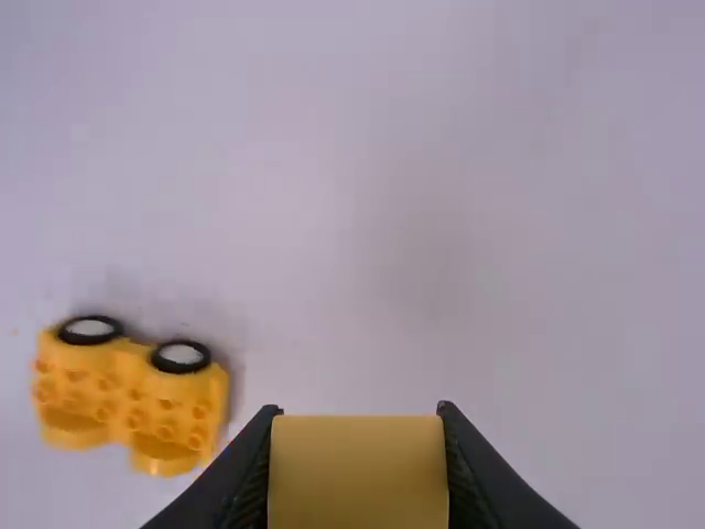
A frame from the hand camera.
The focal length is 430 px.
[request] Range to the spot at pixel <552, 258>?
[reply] 18.6 centimeters
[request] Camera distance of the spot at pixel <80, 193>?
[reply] 20.8 centimeters
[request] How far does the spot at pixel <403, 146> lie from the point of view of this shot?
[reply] 18.3 centimeters
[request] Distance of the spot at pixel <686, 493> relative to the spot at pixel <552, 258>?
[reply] 13.2 centimeters
